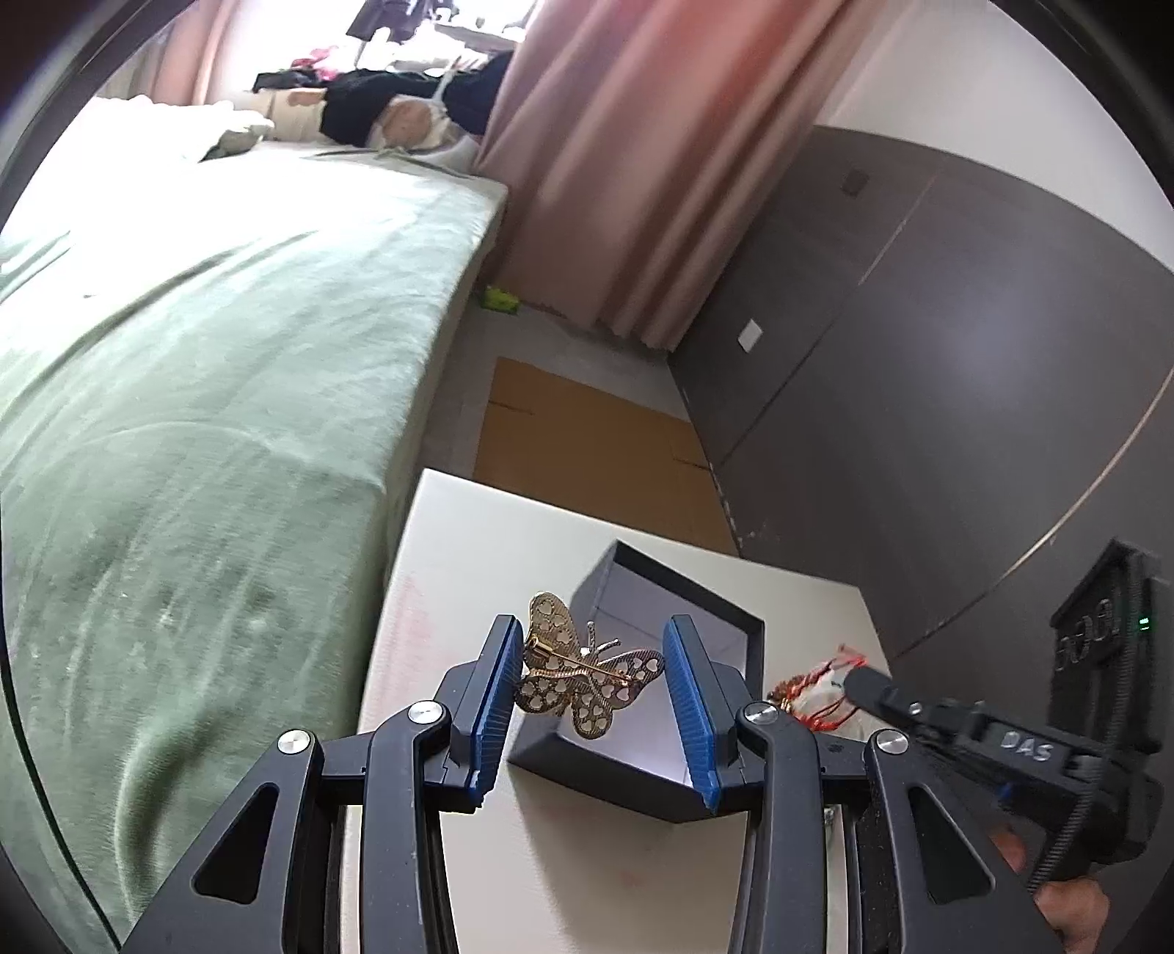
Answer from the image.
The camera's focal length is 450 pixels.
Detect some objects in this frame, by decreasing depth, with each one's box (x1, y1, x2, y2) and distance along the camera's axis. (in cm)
- brown cardboard sheet: [473, 359, 737, 554], 110.6 cm
- red string bundle: [768, 645, 867, 732], 26.2 cm

